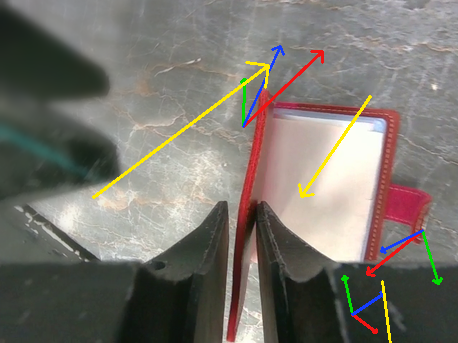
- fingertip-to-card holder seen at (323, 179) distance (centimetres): 5.8
